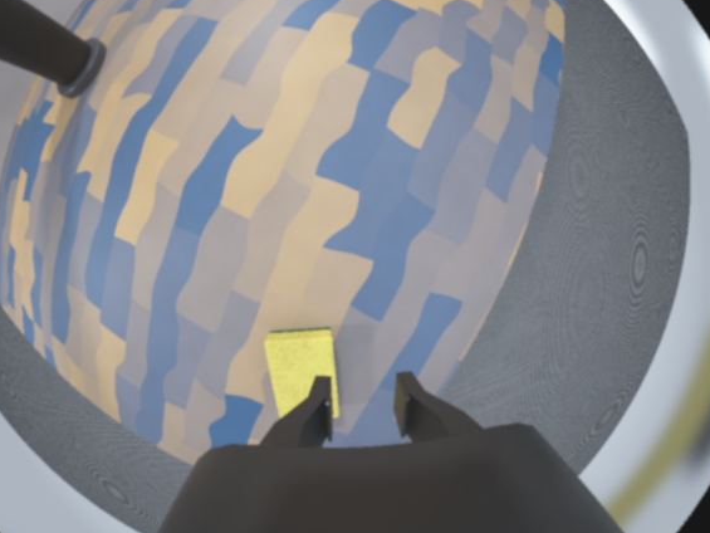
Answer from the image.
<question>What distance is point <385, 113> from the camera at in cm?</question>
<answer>21.9 cm</answer>
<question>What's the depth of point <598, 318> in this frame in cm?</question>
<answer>147.1 cm</answer>
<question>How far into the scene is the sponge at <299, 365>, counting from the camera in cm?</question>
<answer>22.0 cm</answer>
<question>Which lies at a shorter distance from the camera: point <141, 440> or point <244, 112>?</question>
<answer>Point <244, 112></answer>
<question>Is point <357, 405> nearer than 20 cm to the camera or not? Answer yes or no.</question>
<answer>No</answer>
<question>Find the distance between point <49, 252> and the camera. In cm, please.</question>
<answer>18.7 cm</answer>
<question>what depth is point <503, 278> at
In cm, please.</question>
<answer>25.9 cm</answer>
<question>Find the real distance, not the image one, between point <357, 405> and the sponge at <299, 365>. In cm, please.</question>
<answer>9.2 cm</answer>
